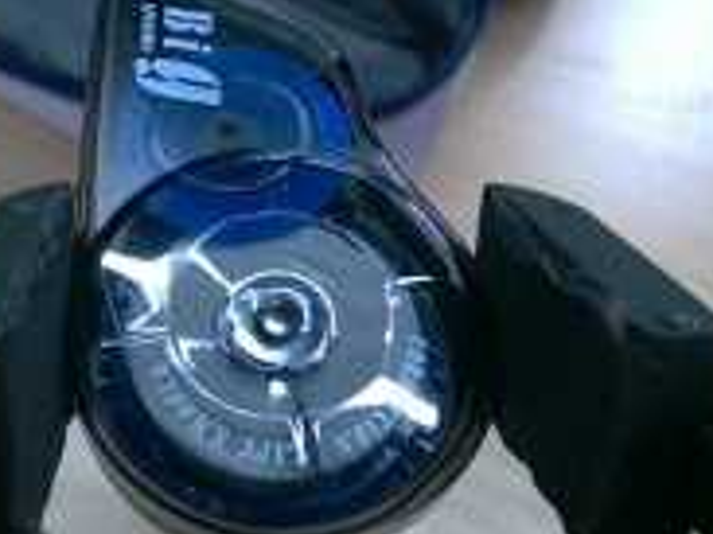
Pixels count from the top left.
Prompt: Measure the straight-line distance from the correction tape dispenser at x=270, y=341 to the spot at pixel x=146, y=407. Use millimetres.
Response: 14 millimetres.

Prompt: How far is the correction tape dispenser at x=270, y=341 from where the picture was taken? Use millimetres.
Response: 86 millimetres.

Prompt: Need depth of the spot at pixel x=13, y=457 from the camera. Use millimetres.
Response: 68 millimetres.

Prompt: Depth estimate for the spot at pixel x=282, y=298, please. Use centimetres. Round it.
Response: 9 centimetres.

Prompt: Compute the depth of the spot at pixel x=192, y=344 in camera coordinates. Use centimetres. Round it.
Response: 8 centimetres.

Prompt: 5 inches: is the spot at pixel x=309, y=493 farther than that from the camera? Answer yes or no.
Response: No.

